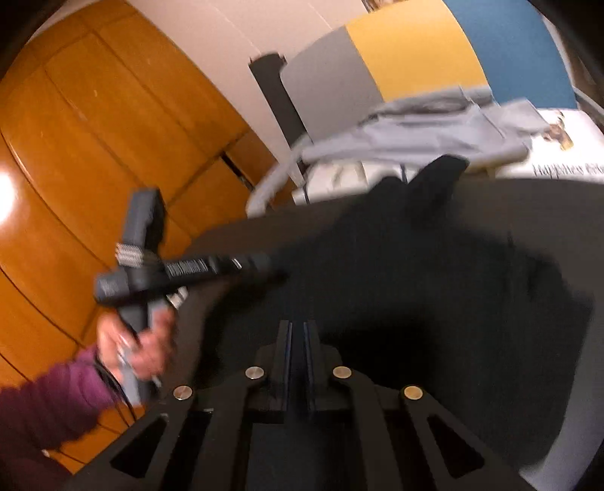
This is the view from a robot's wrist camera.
How far is point (252, 336) from me, looking through this camera? In meters, please.
~0.290 meters
Tell me how far into the scene point (268, 417) sits, measured from the camera. In meters, please.
~0.065 meters
So how far away from us is point (288, 255) in this picture? In meters, please.
~0.367 meters
Estimate how far point (400, 280) lies from point (245, 240) in the physical scene. In meters, please.
~0.396 meters
Compute the depth of point (165, 343) in camera coordinates. In meters, please.
~0.183 meters
In this photo, does point (400, 280) lie less than 0.38 meters from the point the shot was taken from? Write 1 for yes and 0 for no.
1
